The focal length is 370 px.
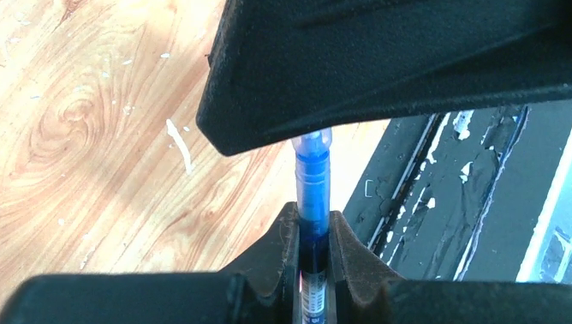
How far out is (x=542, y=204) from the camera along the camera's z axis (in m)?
0.288

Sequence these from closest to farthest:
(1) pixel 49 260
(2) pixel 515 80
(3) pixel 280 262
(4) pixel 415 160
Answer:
(2) pixel 515 80
(3) pixel 280 262
(1) pixel 49 260
(4) pixel 415 160

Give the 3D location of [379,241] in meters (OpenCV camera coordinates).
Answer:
(0.066, 0.055, 0.253)

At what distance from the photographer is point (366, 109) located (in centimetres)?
7.3

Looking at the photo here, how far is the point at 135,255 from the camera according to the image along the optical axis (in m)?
0.213

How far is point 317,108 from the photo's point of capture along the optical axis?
0.076 meters

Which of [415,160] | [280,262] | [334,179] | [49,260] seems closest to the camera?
[280,262]

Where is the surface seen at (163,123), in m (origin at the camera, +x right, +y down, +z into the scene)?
(-0.071, -0.022, 0.224)

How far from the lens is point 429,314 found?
31mm

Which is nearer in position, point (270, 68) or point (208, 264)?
point (270, 68)

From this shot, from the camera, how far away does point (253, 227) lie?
23.1 cm

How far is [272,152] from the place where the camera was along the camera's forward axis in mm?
239

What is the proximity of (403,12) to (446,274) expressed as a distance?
0.812 ft

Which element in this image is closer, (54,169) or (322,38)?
(322,38)

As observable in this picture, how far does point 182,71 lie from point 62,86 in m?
0.064

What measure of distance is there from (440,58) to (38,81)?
0.714ft

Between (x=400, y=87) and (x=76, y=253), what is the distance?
0.201 metres

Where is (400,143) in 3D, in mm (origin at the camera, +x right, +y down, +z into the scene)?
(84, -14, 267)

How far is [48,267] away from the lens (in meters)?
0.203

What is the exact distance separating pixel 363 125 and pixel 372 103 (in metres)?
0.188

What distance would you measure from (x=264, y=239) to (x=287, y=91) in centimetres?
4.7

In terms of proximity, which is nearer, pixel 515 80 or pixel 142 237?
pixel 515 80

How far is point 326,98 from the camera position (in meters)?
0.074
